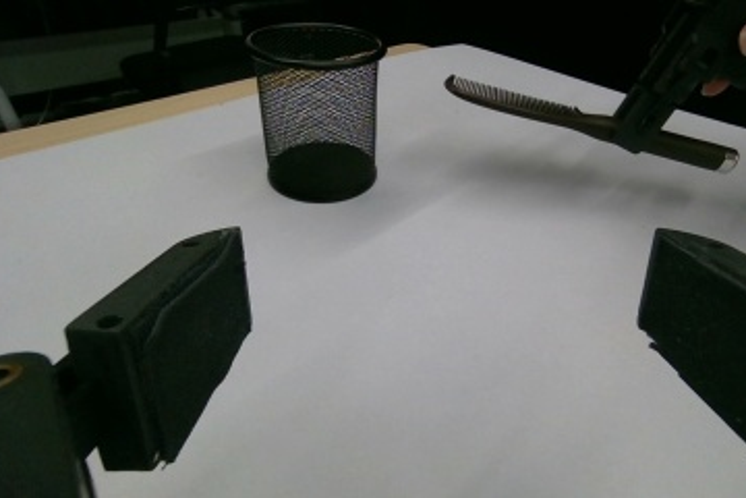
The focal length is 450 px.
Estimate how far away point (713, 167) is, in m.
0.320
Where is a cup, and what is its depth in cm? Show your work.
Position in the image: (301, 135)
Opposite edges: (262, 113), (376, 113)
Size in the image = 376 - 262 = 114 px
Real size ~ 7.5 cm
Depth = focal length * real size / size in the image = 450 * 7.5 / 114 = 29.6 cm
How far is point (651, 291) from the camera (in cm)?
9.7
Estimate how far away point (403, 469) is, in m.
0.182
